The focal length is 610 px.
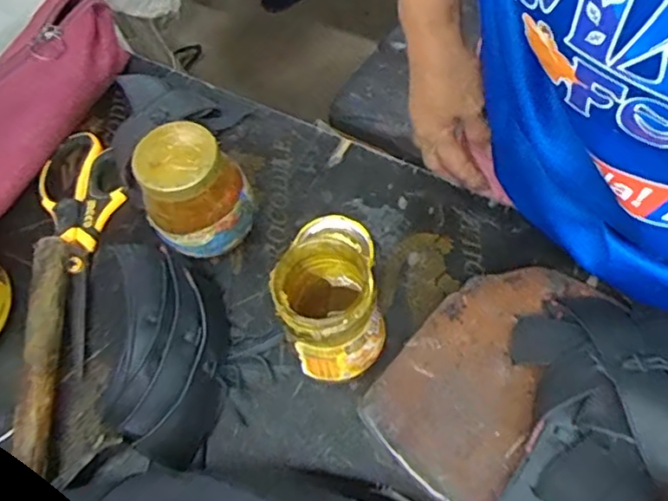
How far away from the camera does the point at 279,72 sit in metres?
1.56

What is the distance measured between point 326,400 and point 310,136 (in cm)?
22.0

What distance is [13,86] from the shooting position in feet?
1.62

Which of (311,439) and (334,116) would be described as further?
(334,116)

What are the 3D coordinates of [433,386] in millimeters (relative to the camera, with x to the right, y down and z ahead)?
(64, 86, 384)

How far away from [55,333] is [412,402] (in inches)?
9.66

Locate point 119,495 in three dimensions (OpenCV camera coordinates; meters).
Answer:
(-0.105, 0.121, 0.309)

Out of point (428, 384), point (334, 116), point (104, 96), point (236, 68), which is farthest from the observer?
point (236, 68)

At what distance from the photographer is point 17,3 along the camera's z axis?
96.2 cm

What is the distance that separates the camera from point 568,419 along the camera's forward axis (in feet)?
1.10

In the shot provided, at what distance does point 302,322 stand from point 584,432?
168 millimetres

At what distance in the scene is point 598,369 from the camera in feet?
1.10

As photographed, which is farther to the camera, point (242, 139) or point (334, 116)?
point (334, 116)

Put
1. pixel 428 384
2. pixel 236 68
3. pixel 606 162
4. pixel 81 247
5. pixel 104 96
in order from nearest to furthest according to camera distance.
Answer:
pixel 606 162, pixel 428 384, pixel 81 247, pixel 104 96, pixel 236 68

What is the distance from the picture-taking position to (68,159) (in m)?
0.53

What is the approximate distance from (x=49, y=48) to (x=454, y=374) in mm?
404

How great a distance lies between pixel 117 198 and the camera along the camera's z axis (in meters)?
0.49

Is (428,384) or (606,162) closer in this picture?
(606,162)

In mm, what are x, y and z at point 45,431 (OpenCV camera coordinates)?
(-183, 115, 402)

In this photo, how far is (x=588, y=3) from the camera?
17.5cm

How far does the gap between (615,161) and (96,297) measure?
37.4 centimetres

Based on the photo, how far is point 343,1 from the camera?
5.331ft

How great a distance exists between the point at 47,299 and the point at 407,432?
260 millimetres
